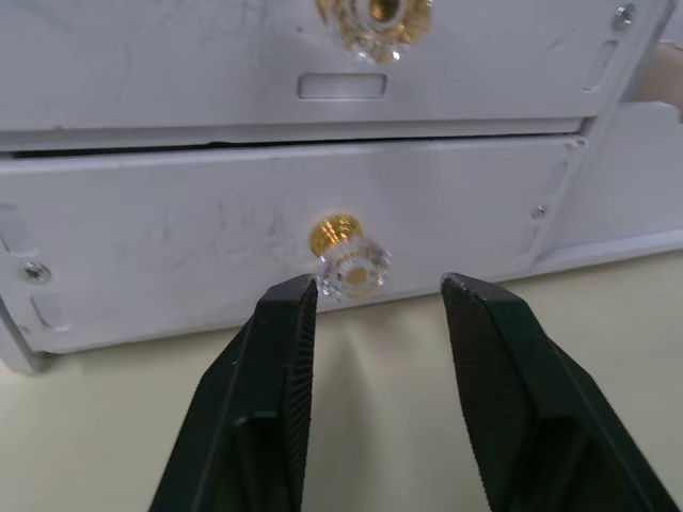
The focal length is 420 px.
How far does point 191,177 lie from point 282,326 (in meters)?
0.041

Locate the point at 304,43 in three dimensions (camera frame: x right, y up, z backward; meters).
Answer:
(-0.007, 0.040, -0.080)

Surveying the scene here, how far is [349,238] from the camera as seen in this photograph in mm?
105

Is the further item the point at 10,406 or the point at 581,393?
the point at 10,406

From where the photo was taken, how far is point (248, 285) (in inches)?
4.40

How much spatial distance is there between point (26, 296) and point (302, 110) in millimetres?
76

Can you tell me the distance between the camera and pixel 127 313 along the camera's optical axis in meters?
0.106

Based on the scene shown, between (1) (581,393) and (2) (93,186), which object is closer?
(1) (581,393)

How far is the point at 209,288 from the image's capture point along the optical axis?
109 mm

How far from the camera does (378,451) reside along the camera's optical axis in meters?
0.109

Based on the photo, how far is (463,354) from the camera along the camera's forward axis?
83mm

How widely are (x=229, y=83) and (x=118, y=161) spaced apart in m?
0.028

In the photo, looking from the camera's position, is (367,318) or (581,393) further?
(367,318)

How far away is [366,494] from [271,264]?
0.198 feet

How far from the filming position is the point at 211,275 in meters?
0.107

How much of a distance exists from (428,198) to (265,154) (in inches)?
1.76

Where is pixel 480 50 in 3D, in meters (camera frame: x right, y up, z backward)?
(0.031, 0.045, -0.092)

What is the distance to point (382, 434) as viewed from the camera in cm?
11.3

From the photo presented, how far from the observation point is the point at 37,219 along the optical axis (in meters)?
0.085

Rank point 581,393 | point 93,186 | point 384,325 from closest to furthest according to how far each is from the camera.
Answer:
point 581,393 < point 93,186 < point 384,325

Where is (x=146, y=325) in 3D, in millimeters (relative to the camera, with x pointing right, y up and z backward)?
(-51, -19, -110)

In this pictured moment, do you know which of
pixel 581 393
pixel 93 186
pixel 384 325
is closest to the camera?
pixel 581 393

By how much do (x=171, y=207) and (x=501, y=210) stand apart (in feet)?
0.293
